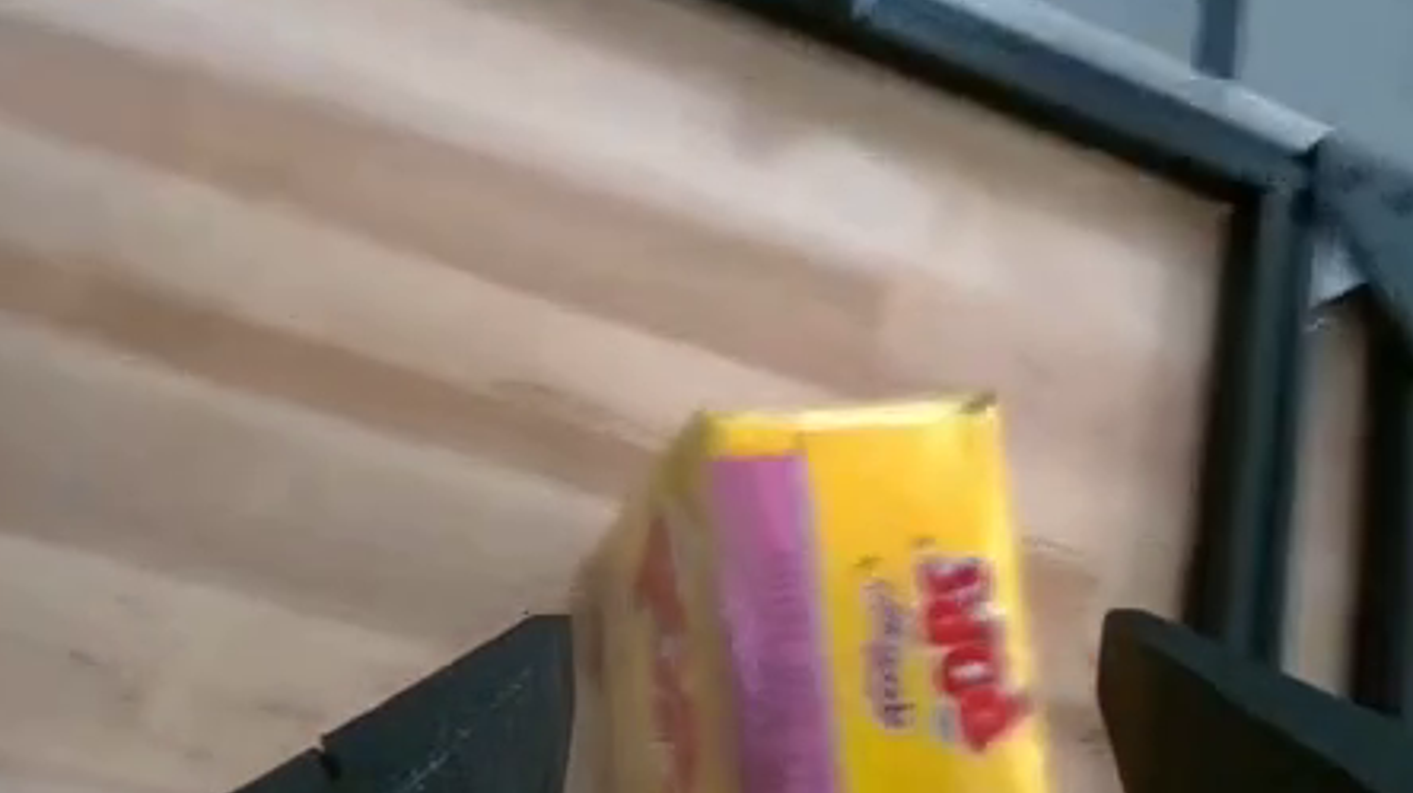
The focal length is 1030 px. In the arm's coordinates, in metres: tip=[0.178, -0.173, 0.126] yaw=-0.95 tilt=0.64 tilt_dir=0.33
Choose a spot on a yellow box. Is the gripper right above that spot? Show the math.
Yellow box: pixel (800, 606)
Where the gripper would land: (797, 664)
Offset right in the image ≈ 0.000 m
Offset up in the image ≈ 0.007 m
Image right, in the arm's axes = (cos(yaw), sin(yaw)) = (cos(-0.95), sin(-0.95)) = (0.582, -0.813)
Image up, in the arm's axes = (-sin(yaw), cos(yaw)) = (0.813, 0.582)
Move = offset right × image right + offset up × image up = 0.000 × (0.582, -0.813) + 0.007 × (0.813, 0.582) = (0.006, 0.004) m
New position = tip + move = (0.178, -0.173) + (0.006, 0.004) = (0.184, -0.169) m
Length of the move = √(0.006² + 0.004²) = 0.007 m
Lined up (within 0.02 m)? 0.007 < 0.02, so yes
